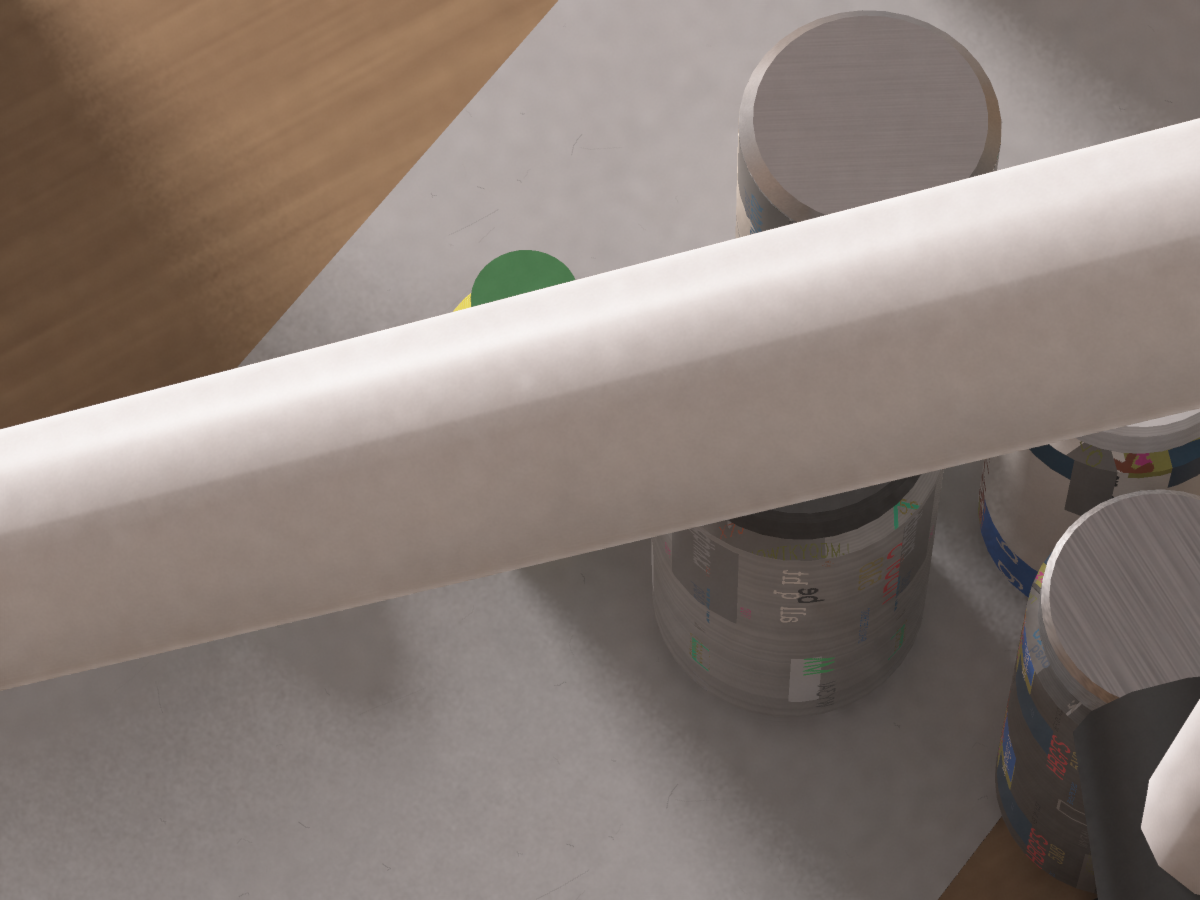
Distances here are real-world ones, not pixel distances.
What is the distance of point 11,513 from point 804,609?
0.407 meters

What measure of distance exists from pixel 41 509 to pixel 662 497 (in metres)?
0.120

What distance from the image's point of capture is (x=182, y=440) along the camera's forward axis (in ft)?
2.608

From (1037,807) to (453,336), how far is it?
45.6 centimetres

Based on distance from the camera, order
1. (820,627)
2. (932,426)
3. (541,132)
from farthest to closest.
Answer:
(541,132)
(820,627)
(932,426)

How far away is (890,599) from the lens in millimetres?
1195

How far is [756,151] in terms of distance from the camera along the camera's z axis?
3.975 feet

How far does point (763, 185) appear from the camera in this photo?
1210mm

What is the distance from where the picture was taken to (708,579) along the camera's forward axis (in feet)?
3.865

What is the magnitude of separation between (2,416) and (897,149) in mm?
289

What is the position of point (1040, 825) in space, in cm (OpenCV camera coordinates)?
(12.3, 10.5, 120.6)

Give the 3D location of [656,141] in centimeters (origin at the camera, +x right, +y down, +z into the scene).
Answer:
(1.7, -9.5, 133.7)

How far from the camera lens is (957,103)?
121.6 cm

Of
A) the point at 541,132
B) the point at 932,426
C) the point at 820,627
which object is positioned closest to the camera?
the point at 932,426

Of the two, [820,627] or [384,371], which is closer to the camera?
[384,371]

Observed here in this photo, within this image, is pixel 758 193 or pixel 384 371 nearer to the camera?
pixel 384 371

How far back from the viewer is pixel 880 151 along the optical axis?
1.210m

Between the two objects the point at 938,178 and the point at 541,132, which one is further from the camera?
the point at 541,132

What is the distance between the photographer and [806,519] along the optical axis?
1.129 m

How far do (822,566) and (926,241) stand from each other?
409 millimetres

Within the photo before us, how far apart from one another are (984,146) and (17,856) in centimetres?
34.3

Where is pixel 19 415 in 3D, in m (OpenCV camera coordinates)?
(-0.175, -0.010, 1.304)

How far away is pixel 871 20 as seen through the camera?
1227mm
